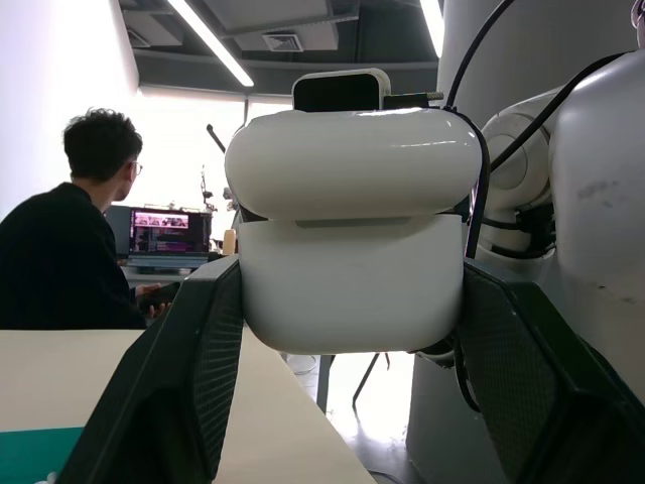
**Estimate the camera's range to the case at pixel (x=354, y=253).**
About 86 millimeters.

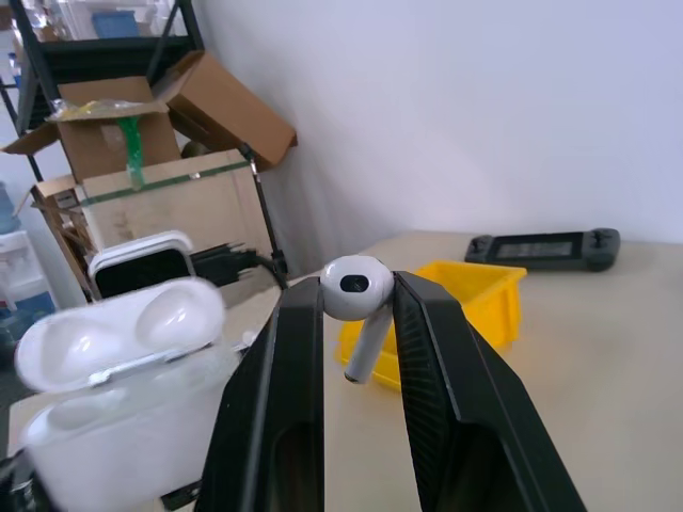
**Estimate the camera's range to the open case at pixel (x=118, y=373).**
About 111 millimeters.

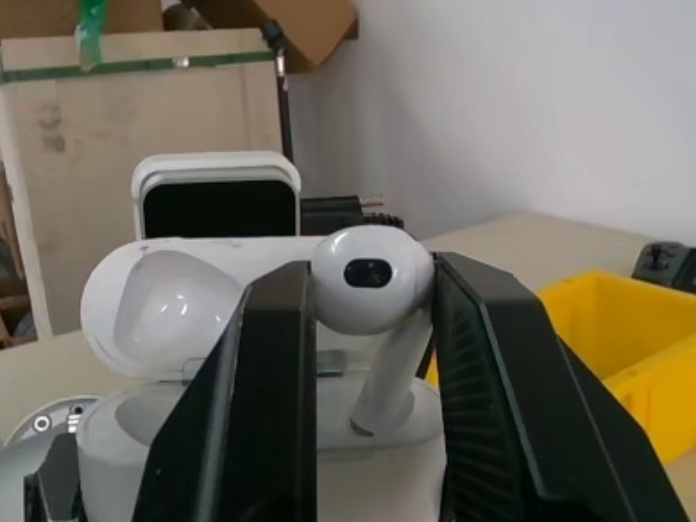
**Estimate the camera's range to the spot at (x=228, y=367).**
About 70 millimeters.

